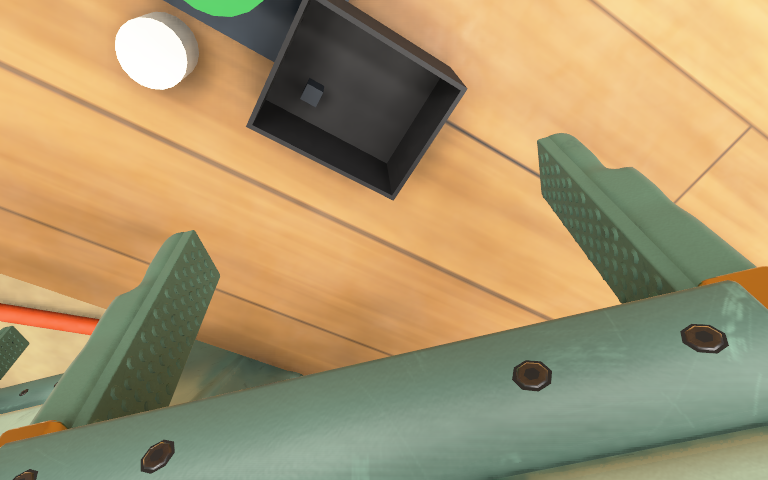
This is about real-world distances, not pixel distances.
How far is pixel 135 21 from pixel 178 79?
0.04 metres

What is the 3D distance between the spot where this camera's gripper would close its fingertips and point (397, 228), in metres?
0.26

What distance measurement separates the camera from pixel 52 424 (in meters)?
0.09

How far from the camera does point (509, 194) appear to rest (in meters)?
0.40

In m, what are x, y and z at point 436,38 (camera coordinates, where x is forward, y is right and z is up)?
(0.333, 0.037, 0.143)

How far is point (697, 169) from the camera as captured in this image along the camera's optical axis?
402 millimetres

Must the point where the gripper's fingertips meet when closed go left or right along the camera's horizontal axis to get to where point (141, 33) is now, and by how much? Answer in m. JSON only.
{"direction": "left", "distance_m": 0.147}

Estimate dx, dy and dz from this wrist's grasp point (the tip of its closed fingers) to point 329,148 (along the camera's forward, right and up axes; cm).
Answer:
(18.5, -3.4, 5.7)

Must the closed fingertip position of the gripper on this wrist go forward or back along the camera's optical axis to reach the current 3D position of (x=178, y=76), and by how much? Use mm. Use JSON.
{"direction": "forward", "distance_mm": 157}

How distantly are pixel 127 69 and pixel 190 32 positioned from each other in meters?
0.05

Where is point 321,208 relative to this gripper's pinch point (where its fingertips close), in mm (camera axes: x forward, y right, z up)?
(248, -48, 18)

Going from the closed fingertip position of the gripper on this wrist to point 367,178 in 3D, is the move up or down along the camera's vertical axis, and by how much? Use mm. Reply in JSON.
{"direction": "up", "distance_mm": 34}

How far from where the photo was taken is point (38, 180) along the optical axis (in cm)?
37.1

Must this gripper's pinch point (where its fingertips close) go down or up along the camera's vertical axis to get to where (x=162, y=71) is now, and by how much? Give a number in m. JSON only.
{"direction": "up", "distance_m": 0.101}

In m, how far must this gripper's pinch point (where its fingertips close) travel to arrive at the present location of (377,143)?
0.23

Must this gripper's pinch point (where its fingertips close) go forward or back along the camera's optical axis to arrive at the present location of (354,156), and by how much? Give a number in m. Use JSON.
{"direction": "forward", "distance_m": 0.199}

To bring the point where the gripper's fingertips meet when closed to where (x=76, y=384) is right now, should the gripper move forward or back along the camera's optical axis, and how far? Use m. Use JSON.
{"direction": "back", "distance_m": 0.052}

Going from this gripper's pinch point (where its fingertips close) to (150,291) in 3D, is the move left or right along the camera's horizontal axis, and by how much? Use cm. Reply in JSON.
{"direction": "left", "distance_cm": 5.8}

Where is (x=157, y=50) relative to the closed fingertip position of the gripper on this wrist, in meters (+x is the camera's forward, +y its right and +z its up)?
(0.148, -0.140, 0.112)

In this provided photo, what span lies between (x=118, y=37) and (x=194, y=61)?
0.151 feet
